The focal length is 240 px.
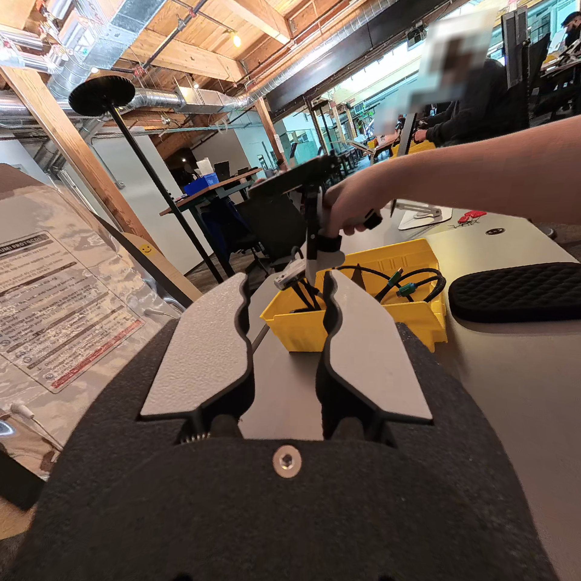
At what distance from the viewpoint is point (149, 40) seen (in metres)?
3.368

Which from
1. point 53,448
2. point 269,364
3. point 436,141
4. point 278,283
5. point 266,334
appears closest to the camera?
point 53,448

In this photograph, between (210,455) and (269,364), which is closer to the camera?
(210,455)

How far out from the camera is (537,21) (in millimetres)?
4636

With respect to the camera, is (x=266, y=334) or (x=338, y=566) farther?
(x=266, y=334)

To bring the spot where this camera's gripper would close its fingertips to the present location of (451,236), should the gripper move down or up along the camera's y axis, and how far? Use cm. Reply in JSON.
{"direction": "up", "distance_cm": 13.4}

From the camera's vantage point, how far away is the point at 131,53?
3108mm

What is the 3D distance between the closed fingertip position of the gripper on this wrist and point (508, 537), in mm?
120

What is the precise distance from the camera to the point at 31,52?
2209 mm

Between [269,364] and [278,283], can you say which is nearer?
[278,283]

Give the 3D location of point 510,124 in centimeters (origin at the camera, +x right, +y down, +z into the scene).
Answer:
(132.1, -99.8, 146.3)

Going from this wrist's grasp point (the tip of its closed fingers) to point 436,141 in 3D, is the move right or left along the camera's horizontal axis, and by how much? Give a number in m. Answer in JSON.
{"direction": "right", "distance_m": 1.050}

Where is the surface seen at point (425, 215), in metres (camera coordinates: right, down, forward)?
(0.501, -0.279, 0.905)

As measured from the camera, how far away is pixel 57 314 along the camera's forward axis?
30.3cm

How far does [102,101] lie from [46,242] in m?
1.913

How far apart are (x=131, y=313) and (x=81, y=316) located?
0.184 feet

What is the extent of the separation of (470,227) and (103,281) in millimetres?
811

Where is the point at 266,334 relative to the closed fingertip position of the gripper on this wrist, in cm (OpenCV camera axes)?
(-5.7, 11.6, 45.3)

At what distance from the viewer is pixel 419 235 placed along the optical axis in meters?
0.793

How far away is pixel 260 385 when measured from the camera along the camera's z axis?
0.454 metres

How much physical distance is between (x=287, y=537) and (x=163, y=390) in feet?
0.148

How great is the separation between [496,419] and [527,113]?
194.7 centimetres

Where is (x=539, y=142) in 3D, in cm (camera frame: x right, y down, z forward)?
(22.8, -13.6, 22.3)

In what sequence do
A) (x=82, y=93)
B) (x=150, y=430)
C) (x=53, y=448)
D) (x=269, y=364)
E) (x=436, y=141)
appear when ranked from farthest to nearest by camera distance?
(x=436, y=141)
(x=82, y=93)
(x=269, y=364)
(x=53, y=448)
(x=150, y=430)

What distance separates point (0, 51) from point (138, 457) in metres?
3.317

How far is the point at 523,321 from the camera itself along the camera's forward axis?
1.134ft

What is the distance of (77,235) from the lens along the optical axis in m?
0.352
